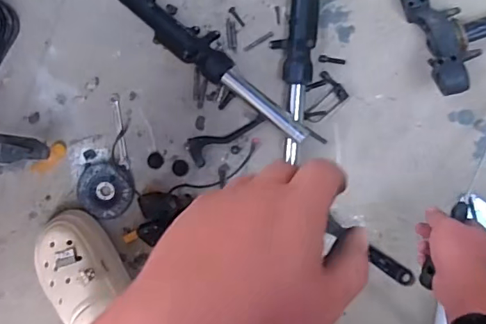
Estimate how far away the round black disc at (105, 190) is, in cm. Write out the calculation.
Edge pixels: (105, 159), (105, 220)
Real size: about 9.4 cm
Apparent size = 220 - 159 = 61 px
Focal length: about 480 px
Distance = focal length * real size / apparent size = 480 * 9.4 / 61 = 74.0 cm
